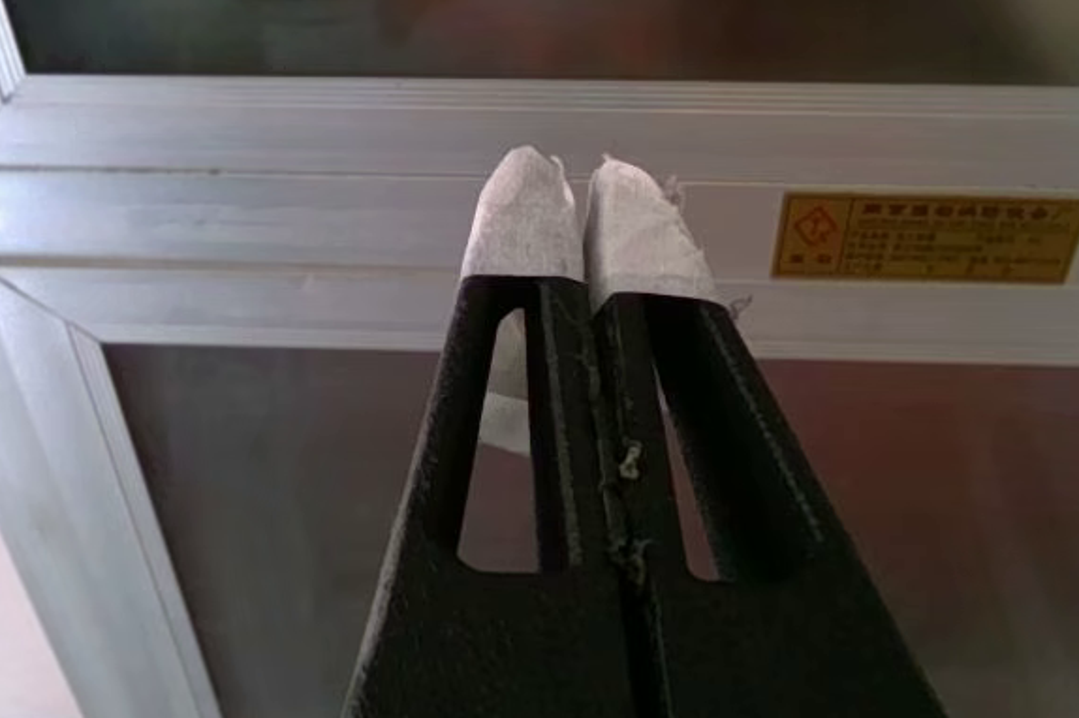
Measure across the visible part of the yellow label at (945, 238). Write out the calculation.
True size ≈ 8.7 cm
Edge pixels: (779, 234), (1078, 242)
Size in the image = √((1078 - 779)² + (242 - 234)²) = 299 px
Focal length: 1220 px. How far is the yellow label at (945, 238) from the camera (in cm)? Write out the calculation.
Distance from the camera = focal length · true size / size in the image = 1220 · 8.7 / 299 = 35.5 cm
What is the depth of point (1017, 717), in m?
0.54
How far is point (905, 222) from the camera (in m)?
0.36
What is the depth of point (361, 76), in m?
0.36
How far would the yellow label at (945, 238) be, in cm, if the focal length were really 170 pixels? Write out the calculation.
Distance from the camera = focal length · true size / size in the image = 170 · 8.7 / 299 = 4.9 cm
